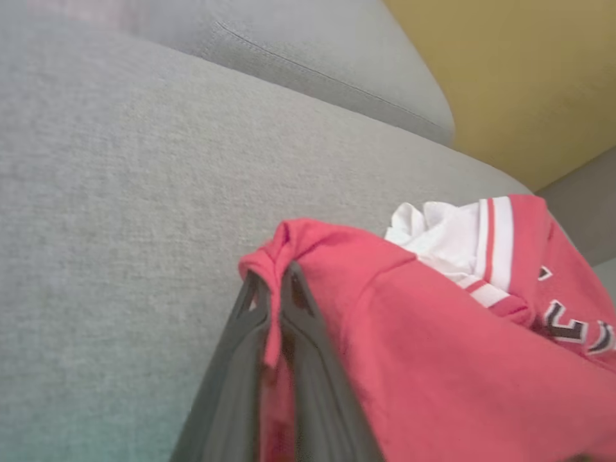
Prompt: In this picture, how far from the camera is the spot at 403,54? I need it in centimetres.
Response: about 68 centimetres

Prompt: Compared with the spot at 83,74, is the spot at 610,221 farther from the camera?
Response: yes

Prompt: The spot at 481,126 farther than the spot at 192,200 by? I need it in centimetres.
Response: about 53 centimetres

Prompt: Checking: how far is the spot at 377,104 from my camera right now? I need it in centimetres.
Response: about 53 centimetres

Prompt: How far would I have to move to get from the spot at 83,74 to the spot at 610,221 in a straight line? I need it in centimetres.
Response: about 99 centimetres

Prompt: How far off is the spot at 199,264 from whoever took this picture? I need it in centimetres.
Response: about 13 centimetres

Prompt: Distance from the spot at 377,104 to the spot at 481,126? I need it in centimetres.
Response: about 28 centimetres

